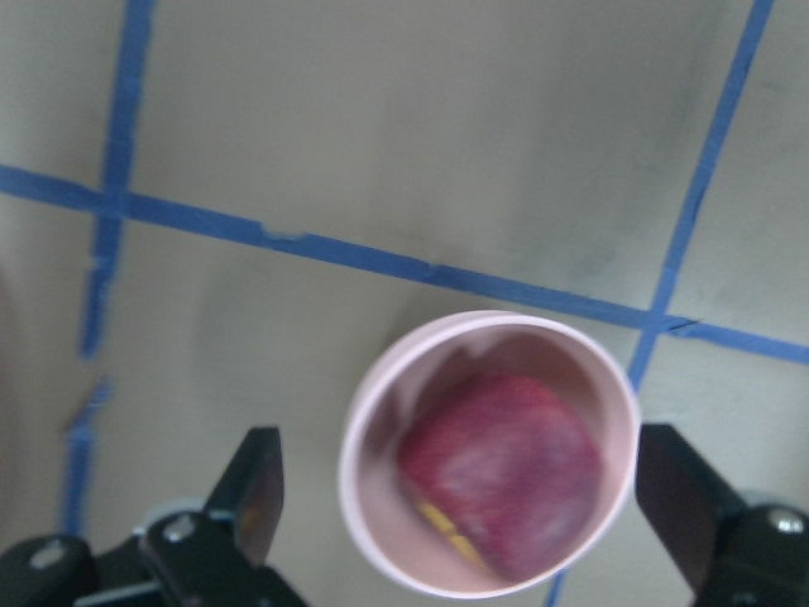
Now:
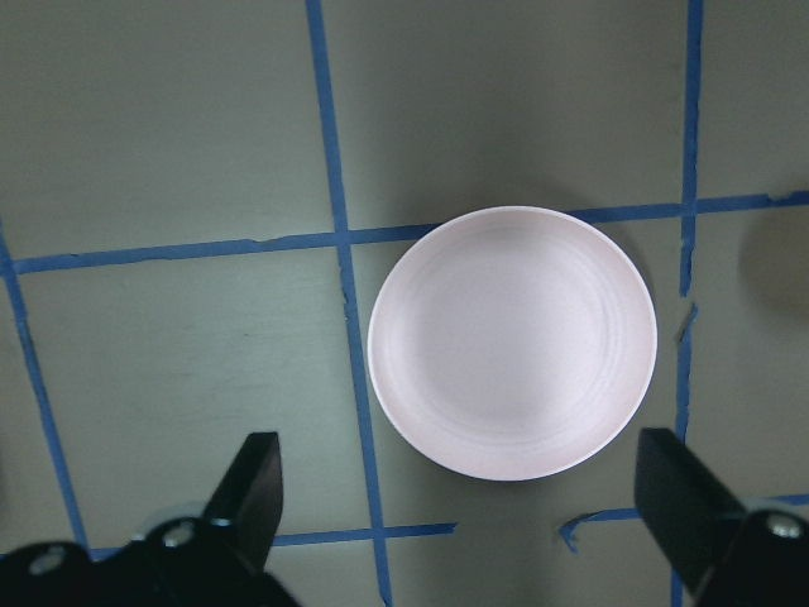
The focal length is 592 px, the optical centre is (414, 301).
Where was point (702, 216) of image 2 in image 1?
[136, 227]
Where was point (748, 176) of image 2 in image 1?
[232, 182]
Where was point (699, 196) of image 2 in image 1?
[134, 189]
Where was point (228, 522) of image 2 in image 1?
on the gripper
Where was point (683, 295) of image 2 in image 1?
[84, 356]
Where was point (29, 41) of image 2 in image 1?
out of view
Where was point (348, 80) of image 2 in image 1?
out of view
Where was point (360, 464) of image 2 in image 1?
out of view
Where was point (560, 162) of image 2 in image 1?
out of view
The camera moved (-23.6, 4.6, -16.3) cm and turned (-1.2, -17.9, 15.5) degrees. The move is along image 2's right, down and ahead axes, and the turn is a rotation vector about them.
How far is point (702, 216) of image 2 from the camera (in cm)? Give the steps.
Match in image 1: (136, 227)
Lens distortion: small
Without the rotation = (136, 227) rotated by (1.2, 17.9, -15.5) degrees = (326, 268)
Shift in x = 326 − 702 = -376 px
Pixels from centre = 326 − 414 = -88 px
Depth = (focal length × move right − pixels from centre × move ahead) ÷ shift = (592 × (-23.6) − (-88) × (-16.3)) ÷ (-376) = (-13971.2 − 1434.4) ÷ (-376) = -15405.6 ÷ (-376) = 41.0 cm
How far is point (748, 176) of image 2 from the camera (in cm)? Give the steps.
Match in image 1: (232, 182)
Lens distortion: small
Without the rotation = (232, 182) rotated by (1.2, 17.9, -15.5) degrees = (395, 202)
Shift in x = 395 − 748 = -353 px
Pixels from centre = 395 − 414 = -19 px
Depth = (focal length × move right − pixels from centre × move ahead) ÷ shift = (592 × (-23.6) − (-19) × (-16.3)) ÷ (-353) = (-13971.2 − 309.7) ÷ (-353) = -14280.9 ÷ (-353) = 40.5 cm
